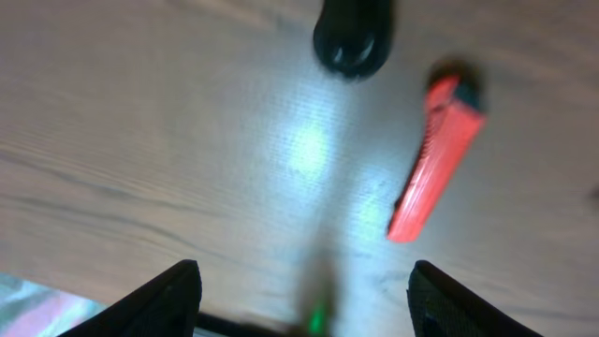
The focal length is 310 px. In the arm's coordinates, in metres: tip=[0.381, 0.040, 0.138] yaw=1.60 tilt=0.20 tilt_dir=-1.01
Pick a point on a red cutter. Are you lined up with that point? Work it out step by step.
Red cutter: at (454, 115)
Spot straight below the gripper: (337, 107)
Gap right in the picture ≈ 0.074 m
Gap up in the picture ≈ 0.007 m, ignoring height (the point only appears below the landing spot because of the viewpoint)
Picture right, in the arm's axes = (cos(yaw), sin(yaw)) = (cos(1.60), sin(1.60)) = (-0.029, 1.000)
Picture up, in the arm's axes = (-sin(yaw), cos(yaw)) = (-1.000, -0.029)
Move = gap right × picture right + gap up × picture up = 0.074 × (-0.029, 1.000) + 0.007 × (-1.000, -0.029) = (-0.009, 0.074) m
New position = tip + move = (0.381, 0.040) + (-0.009, 0.074) = (0.372, 0.114) m
Length of the move = √((-0.009)² + 0.074²) = 0.075 m
Lined up (within 0.02 m)? 0.075 ≥ 0.02, so no
